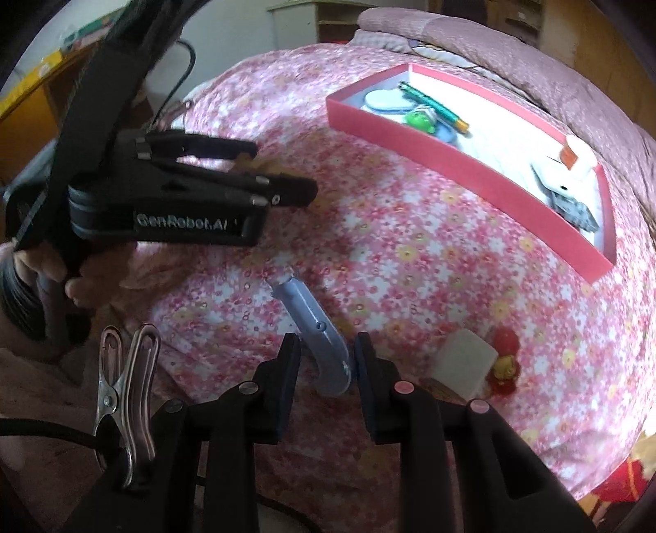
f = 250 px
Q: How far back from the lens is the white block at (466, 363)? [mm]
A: About 97 mm.
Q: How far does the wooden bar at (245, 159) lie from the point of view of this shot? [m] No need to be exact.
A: Maybe 0.18 m.
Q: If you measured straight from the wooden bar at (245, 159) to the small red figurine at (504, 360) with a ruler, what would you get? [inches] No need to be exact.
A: My estimate is 9 in.
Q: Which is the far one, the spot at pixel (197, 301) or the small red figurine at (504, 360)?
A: The spot at pixel (197, 301) is more distant.
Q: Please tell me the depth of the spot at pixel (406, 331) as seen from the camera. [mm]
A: Depth: 130 mm.
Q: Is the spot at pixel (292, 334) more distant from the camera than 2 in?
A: Yes
